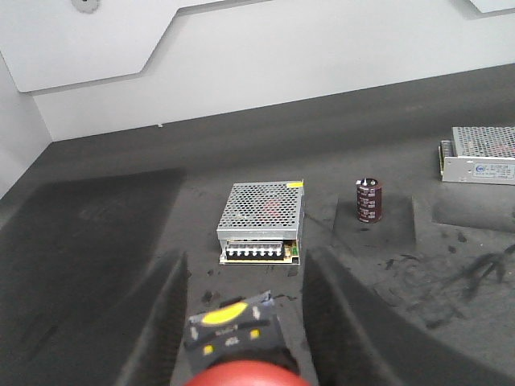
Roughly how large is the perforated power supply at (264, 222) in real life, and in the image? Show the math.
True size ≈ 9.9 cm
Opposite edges: (220, 222), (302, 222)
Size in pixels = 302 - 220 = 82 px
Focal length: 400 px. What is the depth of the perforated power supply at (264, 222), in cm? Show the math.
Depth = focal length · true size / size in pixels = 400 · 9.9 / 82 = 48.3 cm
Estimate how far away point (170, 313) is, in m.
0.089
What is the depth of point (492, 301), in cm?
37.4
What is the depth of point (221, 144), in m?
0.781
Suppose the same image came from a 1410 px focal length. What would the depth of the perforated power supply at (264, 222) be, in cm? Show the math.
Depth = focal length · true size / size in pixels = 1410 · 9.9 / 82 = 170.2 cm
